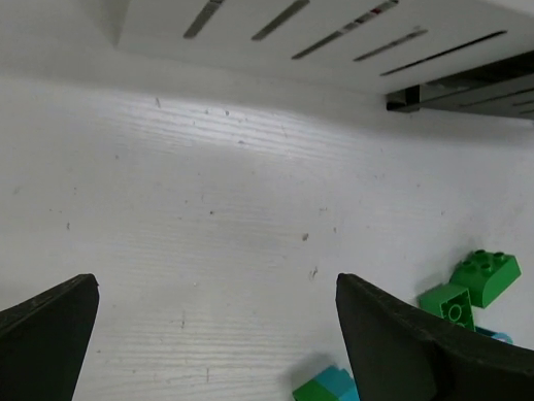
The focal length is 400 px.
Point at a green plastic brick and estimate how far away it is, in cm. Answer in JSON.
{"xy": [487, 273], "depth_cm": 31.4}
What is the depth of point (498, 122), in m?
0.338
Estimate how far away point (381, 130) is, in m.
0.296
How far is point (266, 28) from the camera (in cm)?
18.6
